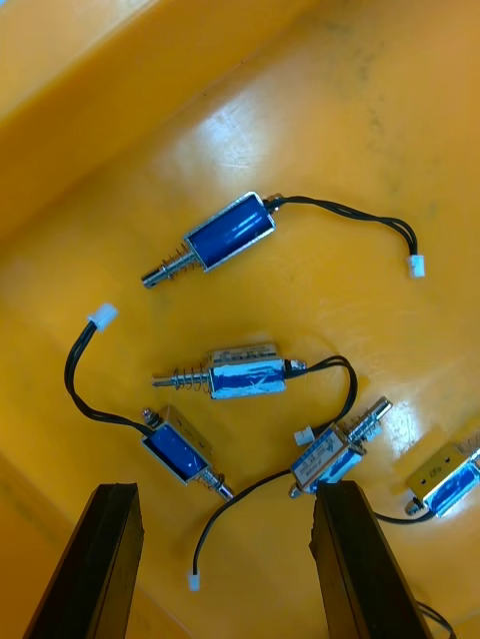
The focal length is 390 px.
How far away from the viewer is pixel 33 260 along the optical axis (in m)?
0.148

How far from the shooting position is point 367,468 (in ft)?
0.612

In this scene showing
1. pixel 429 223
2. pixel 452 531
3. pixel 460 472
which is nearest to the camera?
pixel 429 223

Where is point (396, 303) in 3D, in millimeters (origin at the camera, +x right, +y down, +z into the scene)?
(69, -3, 163)

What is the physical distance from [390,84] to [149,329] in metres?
0.128

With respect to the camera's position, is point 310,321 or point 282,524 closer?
point 310,321

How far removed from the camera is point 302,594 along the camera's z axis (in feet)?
0.684

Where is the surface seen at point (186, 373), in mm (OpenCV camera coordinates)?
(-18, 26, 158)

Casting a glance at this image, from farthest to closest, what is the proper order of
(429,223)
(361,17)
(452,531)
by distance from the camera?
1. (452,531)
2. (429,223)
3. (361,17)

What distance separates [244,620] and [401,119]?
0.254 metres

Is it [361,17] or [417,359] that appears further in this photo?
[417,359]

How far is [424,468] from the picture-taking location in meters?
0.186

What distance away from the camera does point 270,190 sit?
146mm

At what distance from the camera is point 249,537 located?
195 mm

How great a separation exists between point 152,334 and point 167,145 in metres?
0.072

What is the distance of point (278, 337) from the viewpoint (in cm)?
16.3

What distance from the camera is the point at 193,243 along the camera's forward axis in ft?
0.451

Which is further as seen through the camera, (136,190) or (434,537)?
(434,537)

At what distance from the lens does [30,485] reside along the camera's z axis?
6.89 inches

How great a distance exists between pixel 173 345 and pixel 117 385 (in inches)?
1.18

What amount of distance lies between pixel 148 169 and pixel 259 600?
0.221 metres

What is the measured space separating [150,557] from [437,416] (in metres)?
0.155

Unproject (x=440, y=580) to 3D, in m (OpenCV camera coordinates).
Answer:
(0.115, 0.148, 0.212)
